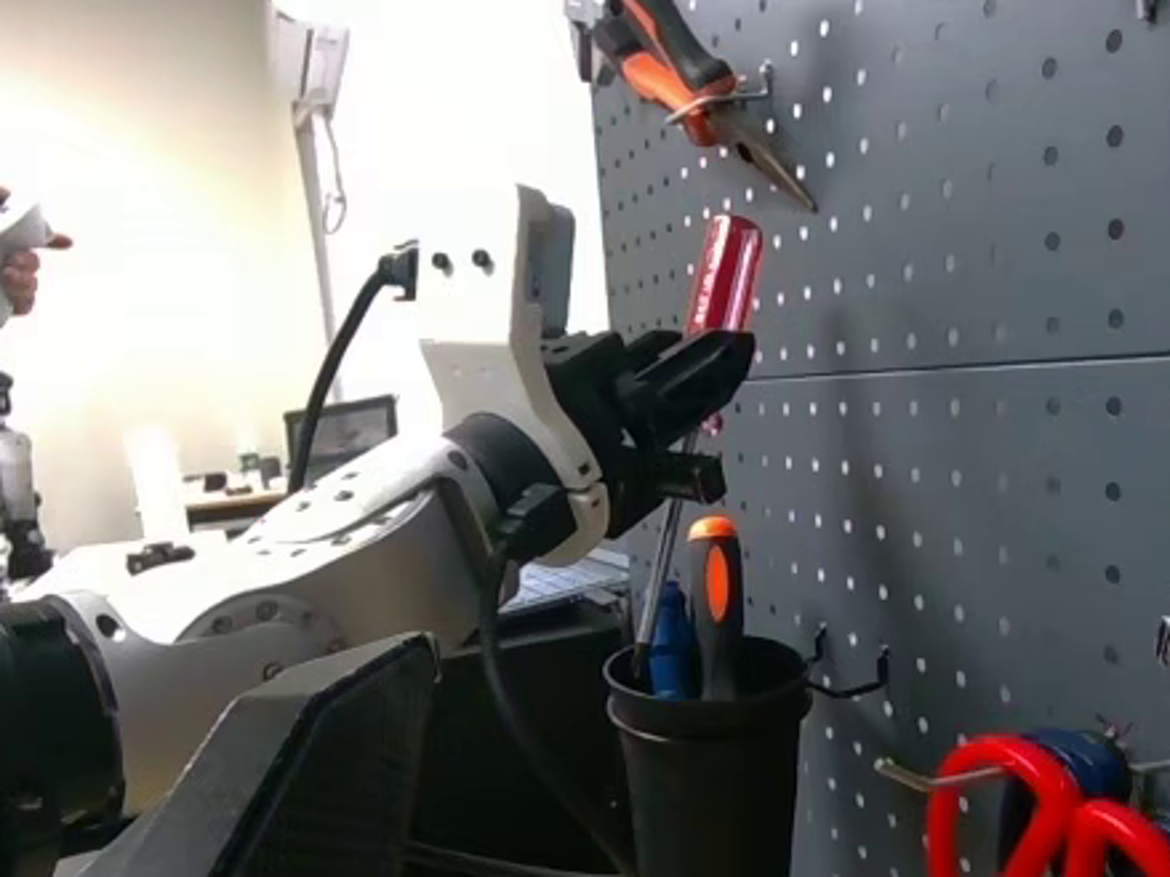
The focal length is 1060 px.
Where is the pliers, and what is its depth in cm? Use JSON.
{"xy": [640, 27], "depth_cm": 43.7}
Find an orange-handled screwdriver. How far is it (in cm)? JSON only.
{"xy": [715, 553], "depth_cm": 42.0}
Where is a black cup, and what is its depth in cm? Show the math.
Pixel: (710, 766)
Edges: (633, 808), (795, 793)
Size in pixels = sqrt((795 - 633)^2 + (808 - 793)^2) = 163 px
Physical size: about 6.4 cm
Distance from the camera = focal length * physical size / size in pixels = 1060 * 6.4 / 163 = 41.6 cm
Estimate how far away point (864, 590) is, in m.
0.414
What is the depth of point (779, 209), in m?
0.424
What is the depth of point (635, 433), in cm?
35.3
